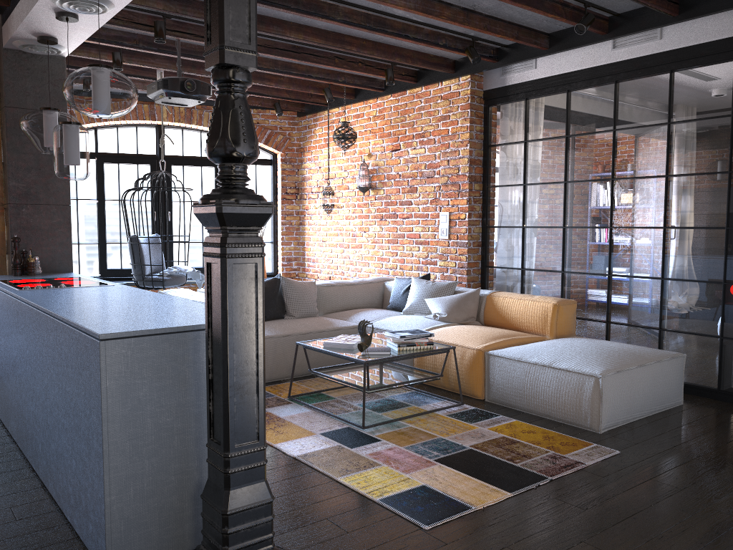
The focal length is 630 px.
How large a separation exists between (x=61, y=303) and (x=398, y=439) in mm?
1870

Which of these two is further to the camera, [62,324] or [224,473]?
[62,324]

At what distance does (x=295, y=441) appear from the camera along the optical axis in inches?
138

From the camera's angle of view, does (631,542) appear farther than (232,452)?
Yes

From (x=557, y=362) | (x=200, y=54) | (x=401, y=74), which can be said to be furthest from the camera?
(x=401, y=74)

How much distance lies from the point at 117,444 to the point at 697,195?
408 cm

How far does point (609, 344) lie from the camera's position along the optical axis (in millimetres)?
4278

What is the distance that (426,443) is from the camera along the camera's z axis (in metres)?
3.47

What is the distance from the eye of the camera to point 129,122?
748 centimetres

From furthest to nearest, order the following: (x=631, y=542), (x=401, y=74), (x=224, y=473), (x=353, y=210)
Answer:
(x=353, y=210), (x=401, y=74), (x=631, y=542), (x=224, y=473)

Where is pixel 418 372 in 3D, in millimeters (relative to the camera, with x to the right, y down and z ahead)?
(355, 639, 4337)

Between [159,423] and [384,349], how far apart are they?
6.31ft

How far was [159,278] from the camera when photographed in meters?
6.14

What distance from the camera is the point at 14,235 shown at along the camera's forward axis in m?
4.51

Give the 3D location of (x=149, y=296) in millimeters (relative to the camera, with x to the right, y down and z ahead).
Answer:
(-1088, 85, 3179)

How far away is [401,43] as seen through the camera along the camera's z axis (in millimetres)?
5343

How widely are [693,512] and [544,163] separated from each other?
3409mm

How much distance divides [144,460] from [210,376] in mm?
404

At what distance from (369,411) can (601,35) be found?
10.6 ft

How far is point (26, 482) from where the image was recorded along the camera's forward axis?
2955 mm

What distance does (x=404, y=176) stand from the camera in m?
6.56

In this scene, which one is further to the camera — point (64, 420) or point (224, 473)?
point (64, 420)

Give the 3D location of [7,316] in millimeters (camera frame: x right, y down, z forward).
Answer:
(-1965, 203, 3474)
